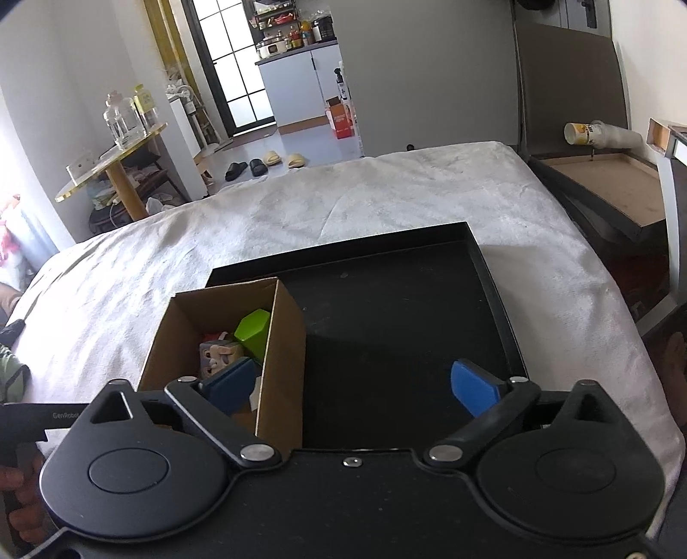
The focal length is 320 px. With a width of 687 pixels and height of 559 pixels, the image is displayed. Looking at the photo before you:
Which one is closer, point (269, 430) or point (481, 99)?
point (269, 430)

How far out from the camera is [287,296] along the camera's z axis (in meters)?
0.343

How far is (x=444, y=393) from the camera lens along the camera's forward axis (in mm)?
308

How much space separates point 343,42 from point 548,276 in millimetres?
1438

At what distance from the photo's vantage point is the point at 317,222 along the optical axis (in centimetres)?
60.4

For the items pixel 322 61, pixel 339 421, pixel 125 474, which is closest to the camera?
pixel 125 474

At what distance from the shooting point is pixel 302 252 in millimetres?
472

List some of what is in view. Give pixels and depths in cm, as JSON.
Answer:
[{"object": "dark board", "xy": [610, 189], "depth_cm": 51.7}, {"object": "white blanket", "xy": [387, 202], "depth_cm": 59.4}, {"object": "yellow-topped side table", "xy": [112, 159], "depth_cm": 76.4}, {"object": "green hexagonal block", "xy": [253, 329], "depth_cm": 33.5}, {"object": "open cardboard box", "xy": [284, 366], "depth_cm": 29.4}, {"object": "grey bunny cube", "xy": [217, 355], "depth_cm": 32.4}]

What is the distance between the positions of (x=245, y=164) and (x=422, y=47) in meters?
1.516

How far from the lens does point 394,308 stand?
399 millimetres

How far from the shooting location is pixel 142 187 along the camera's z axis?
1.297 m

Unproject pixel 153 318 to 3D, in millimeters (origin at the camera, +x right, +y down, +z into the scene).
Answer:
(-358, 63, 495)

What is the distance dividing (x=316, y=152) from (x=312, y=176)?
1508 millimetres

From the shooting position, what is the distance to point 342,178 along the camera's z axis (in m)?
0.708

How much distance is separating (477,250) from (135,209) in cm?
126.3

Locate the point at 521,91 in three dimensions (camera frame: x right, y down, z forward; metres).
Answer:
(0.879, -1.003, 1.292)

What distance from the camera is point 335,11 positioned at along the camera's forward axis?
1089mm

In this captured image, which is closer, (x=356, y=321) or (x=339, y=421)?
(x=339, y=421)
